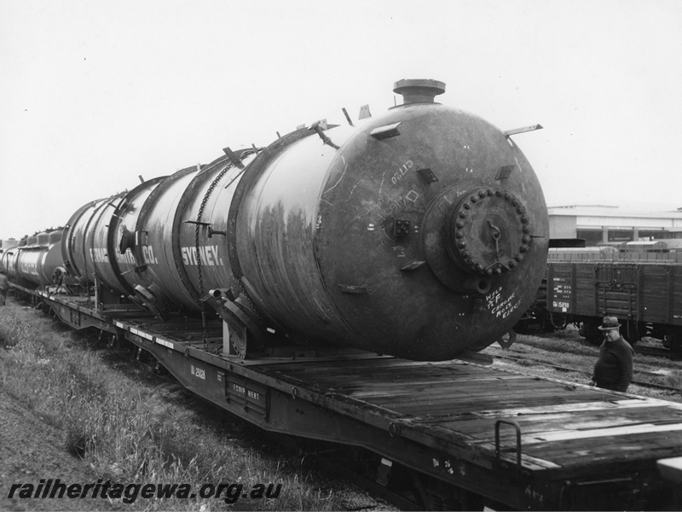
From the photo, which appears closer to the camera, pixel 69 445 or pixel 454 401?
pixel 454 401

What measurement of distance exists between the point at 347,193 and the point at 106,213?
416 inches

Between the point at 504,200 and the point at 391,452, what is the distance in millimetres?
2373

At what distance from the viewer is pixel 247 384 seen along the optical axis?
7.37m

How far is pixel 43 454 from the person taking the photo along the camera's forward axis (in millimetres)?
6352

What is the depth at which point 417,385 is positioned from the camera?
636cm

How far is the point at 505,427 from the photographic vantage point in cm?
475

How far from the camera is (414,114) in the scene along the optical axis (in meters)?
5.98

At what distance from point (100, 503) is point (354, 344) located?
2.58m

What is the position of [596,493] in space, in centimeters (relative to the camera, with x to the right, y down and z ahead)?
(158, 147, 411)

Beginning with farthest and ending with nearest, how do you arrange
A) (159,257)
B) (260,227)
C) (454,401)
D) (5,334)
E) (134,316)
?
(5,334) > (134,316) > (159,257) > (260,227) > (454,401)

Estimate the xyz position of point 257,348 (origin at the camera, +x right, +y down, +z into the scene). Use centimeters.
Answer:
(-97, 108, 776)

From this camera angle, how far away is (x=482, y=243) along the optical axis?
567 cm

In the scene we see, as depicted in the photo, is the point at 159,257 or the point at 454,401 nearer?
the point at 454,401

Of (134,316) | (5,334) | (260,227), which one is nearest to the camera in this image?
(260,227)

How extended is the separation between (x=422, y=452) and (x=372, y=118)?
9.96ft

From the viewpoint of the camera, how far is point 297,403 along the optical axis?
6406 mm

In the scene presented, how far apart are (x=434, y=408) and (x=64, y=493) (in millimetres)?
3172

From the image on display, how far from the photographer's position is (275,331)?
7.77 m

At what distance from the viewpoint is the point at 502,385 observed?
6.44m

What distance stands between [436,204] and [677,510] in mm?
2893

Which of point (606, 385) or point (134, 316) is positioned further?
point (134, 316)

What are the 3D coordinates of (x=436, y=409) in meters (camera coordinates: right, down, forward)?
(0.78, 1.24, 5.38)
